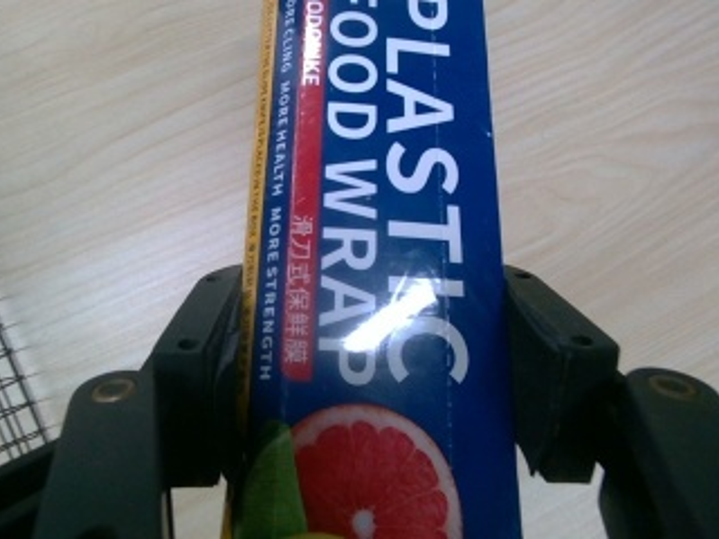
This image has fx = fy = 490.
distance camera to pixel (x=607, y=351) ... 6.9 cm
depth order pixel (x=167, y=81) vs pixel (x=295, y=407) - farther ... pixel (x=167, y=81)
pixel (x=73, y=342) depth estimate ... 21.9 cm
